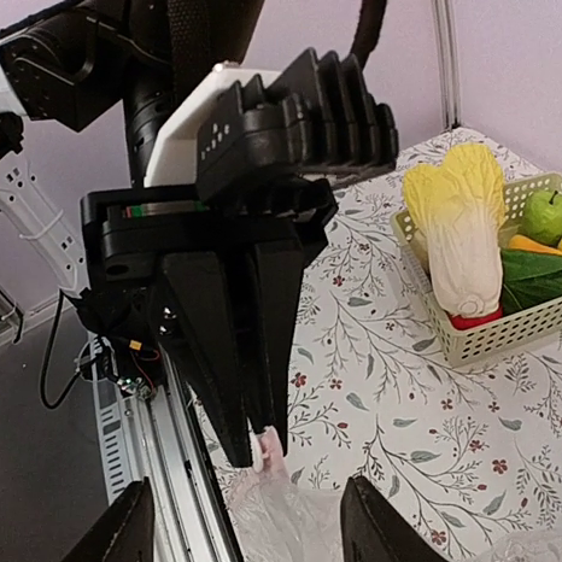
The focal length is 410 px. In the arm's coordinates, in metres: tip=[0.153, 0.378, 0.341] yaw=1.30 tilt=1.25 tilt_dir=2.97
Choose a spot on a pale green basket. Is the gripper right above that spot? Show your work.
Pale green basket: pixel (528, 325)
Spot straight below the gripper: below the image
Offset right in the image ≈ 0.242 m
Offset up in the image ≈ 0.206 m
Image right, in the arm's axes = (cos(yaw), sin(yaw)) = (cos(1.30), sin(1.30)) = (0.267, 0.964)
Image up, in the arm's axes = (-sin(yaw), cos(yaw)) = (-0.964, 0.267)
Move = offset right * image right + offset up * image up = 0.242 * (0.267, 0.964) + 0.206 * (-0.964, 0.267) = (-0.134, 0.288) m
Goal = tip + move = (0.153, 0.378) + (-0.134, 0.288) = (0.019, 0.666) m
Distance to move = sqrt((-0.134)^2 + 0.288^2) = 0.318 m
Lined up (within 0.02 m)? 0.318 >= 0.02, so no
